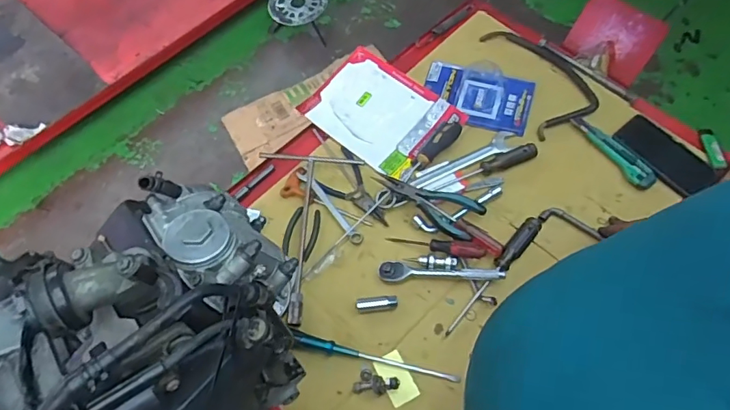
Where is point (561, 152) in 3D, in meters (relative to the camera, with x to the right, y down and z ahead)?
(0.351, -0.095, 0.909)

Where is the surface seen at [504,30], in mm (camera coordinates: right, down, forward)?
(282, -353, 1029)

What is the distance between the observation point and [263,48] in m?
1.952

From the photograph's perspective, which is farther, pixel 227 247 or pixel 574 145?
pixel 574 145

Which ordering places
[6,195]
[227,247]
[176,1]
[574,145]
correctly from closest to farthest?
1. [227,247]
2. [574,145]
3. [6,195]
4. [176,1]

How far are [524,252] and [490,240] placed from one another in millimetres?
60

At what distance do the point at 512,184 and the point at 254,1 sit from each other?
140.7 cm

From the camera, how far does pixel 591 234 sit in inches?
32.74

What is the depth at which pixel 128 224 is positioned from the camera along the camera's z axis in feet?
1.430

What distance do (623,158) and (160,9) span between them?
67.16 inches

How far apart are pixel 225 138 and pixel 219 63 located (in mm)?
317

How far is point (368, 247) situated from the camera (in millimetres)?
853

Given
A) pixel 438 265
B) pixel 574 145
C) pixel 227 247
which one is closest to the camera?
pixel 227 247

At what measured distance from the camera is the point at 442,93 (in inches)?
38.89

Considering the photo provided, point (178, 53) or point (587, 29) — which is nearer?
point (587, 29)

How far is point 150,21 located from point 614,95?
1.621 meters

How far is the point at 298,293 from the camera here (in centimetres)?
80.2

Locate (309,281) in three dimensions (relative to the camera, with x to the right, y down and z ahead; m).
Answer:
(-0.091, 0.124, 0.830)

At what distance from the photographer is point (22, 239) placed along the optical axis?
170.3 centimetres

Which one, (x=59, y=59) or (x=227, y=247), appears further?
(x=59, y=59)

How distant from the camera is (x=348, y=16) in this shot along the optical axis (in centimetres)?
201.6

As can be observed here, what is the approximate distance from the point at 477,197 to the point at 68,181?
1.536 metres

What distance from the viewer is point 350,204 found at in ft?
2.911
